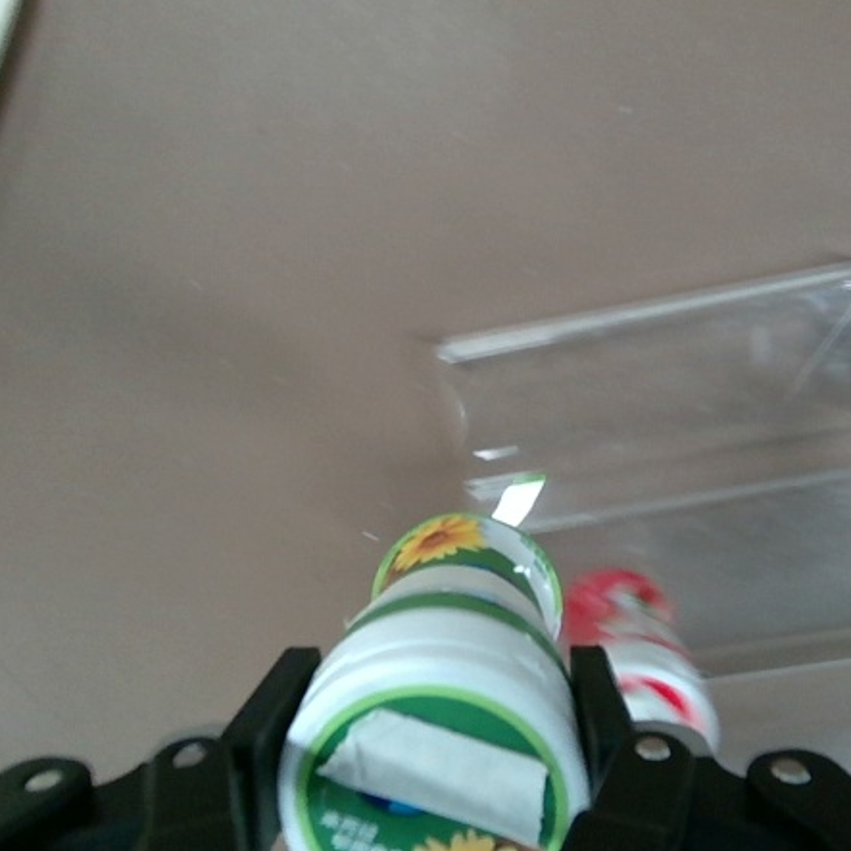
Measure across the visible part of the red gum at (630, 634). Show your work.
Physical span: about 9.3 cm
Edge pixels: (581, 576), (719, 739)
Span in the image = sqrt((719 - 581)^2 + (739 - 576)^2) = 214 px
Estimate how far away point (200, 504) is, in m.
0.45
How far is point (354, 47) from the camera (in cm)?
38.0
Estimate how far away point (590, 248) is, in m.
0.40
